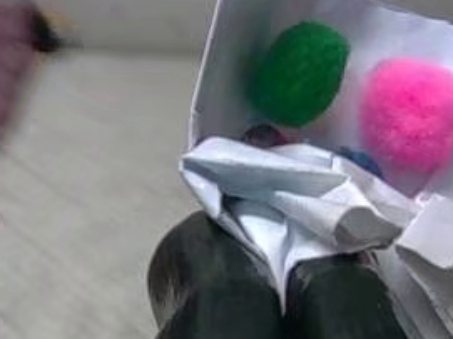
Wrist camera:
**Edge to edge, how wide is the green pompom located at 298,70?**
0.6 inches

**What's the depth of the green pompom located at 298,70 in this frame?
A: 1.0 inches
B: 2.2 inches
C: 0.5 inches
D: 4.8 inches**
D

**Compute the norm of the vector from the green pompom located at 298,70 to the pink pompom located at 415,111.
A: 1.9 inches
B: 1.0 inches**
B

